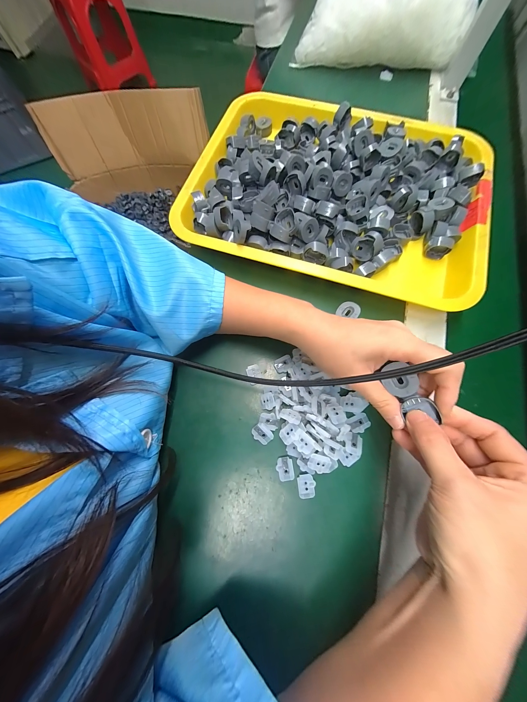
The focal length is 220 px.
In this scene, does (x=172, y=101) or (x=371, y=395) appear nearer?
(x=371, y=395)

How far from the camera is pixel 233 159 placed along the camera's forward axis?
1.075 ft

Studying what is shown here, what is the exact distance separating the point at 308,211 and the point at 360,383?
21.8 cm

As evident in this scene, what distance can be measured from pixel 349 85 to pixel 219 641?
2.646 feet

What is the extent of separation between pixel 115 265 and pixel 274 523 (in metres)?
0.284

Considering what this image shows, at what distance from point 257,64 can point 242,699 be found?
4.872 feet

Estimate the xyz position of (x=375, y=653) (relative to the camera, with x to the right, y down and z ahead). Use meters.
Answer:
(0.068, 0.186, 0.136)

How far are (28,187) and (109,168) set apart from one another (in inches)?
40.21

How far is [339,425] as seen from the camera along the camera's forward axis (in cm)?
22.2

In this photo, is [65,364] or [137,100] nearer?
[65,364]

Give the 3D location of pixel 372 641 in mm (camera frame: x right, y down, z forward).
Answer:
(69, 186, 142)

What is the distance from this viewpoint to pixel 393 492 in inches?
8.71

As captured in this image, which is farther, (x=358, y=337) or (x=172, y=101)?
(x=172, y=101)

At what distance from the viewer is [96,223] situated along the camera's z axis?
7.24 inches

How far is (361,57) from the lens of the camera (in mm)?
402

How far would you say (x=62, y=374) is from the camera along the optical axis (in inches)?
6.65

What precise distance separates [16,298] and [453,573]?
28.7cm

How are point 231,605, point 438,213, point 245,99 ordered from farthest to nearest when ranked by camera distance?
point 245,99 > point 438,213 > point 231,605

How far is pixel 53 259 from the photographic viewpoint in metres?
0.165

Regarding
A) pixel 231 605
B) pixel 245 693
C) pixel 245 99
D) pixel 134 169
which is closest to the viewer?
pixel 245 693

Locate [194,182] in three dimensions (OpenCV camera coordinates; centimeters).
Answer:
(-9.5, -23.3, 30.6)

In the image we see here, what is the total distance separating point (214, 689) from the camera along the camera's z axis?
0.142m

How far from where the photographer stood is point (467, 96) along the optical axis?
0.422 metres
